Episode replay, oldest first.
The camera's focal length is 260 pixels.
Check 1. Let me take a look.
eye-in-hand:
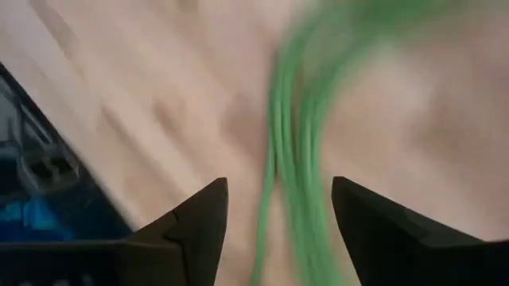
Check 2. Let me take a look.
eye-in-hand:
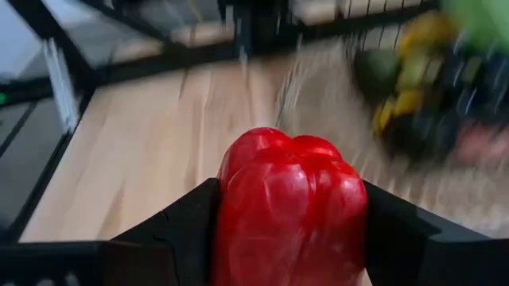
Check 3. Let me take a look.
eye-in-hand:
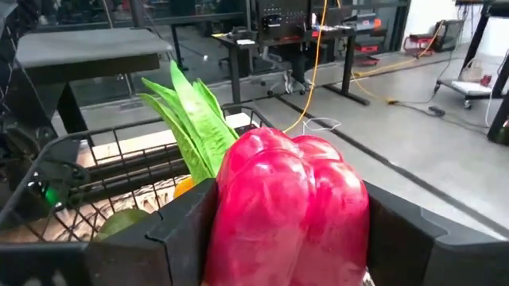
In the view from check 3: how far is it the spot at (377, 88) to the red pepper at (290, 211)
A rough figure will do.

3565 millimeters.

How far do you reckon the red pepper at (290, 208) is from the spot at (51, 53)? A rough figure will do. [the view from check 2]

542 millimeters.

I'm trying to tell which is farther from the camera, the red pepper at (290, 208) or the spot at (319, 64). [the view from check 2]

The spot at (319, 64).

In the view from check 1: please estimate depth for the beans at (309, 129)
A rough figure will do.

192 millimeters.

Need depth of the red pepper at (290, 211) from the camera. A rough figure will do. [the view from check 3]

73 millimeters.

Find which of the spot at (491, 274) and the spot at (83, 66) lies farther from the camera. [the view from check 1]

The spot at (83, 66).

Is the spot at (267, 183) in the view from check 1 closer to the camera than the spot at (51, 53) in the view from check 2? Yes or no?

Yes.

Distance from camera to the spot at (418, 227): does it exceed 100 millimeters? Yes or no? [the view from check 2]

No.

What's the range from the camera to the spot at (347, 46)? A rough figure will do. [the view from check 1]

168 millimeters.

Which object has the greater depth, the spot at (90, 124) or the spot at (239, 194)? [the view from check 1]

The spot at (90, 124).

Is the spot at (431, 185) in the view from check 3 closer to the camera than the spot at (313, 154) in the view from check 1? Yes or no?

No.

